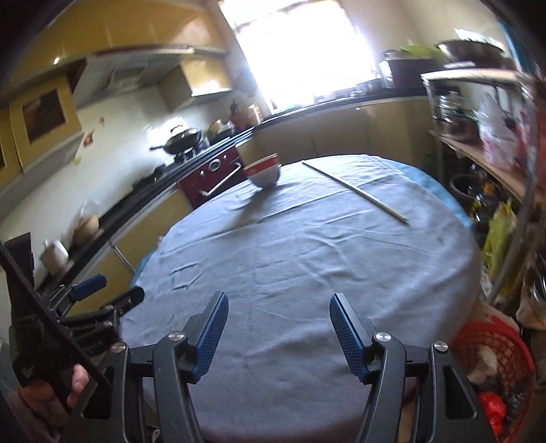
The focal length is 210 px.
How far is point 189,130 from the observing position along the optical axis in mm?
1230

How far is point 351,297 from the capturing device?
0.256 metres

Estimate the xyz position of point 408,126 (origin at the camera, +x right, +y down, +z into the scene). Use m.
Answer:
(0.968, -0.829, 1.143)

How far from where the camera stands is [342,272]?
0.977ft

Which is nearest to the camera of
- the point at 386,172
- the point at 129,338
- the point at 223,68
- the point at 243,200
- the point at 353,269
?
the point at 353,269

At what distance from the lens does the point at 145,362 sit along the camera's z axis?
60 mm

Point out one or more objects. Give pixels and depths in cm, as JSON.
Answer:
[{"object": "table", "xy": [432, 289], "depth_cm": 20.3}, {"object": "cloth", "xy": [341, 227], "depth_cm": 38.3}]

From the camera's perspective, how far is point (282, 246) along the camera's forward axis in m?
0.406

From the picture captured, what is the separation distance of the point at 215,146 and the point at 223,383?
135.2 centimetres

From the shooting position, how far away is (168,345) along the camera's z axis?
6.8 centimetres

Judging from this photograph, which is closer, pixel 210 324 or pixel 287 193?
pixel 210 324

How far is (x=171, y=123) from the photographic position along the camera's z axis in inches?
57.51

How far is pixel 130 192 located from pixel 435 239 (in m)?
1.564

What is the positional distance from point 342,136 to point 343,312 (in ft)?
5.280

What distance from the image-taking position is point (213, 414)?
18.0 centimetres

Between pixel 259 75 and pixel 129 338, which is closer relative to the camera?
pixel 129 338

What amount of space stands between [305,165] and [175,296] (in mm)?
632

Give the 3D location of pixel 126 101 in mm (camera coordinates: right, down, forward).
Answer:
(-1145, -1059, 1022)
